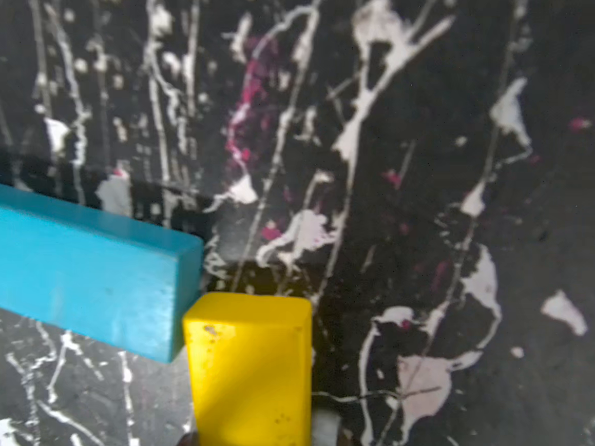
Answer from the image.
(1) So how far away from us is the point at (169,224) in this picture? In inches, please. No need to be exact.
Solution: 4
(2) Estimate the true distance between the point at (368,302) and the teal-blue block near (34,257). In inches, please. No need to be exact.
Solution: 3
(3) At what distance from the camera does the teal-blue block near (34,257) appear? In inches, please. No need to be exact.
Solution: 3
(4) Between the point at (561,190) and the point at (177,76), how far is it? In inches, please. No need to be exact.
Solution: 3
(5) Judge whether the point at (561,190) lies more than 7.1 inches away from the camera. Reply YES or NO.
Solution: NO
